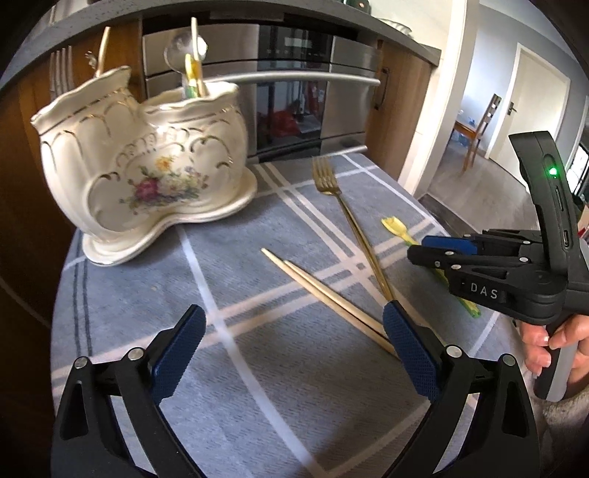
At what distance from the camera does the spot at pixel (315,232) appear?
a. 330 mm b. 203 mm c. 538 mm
b.

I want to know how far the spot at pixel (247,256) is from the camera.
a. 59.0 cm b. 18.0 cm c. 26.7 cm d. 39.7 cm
b.

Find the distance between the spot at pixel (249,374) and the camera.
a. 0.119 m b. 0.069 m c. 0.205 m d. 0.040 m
a.

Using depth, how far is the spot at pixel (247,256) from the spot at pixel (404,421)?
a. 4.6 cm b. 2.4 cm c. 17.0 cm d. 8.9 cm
c.

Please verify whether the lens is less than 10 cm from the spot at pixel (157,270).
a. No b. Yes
a.

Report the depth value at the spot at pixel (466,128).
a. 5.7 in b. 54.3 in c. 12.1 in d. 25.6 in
b.

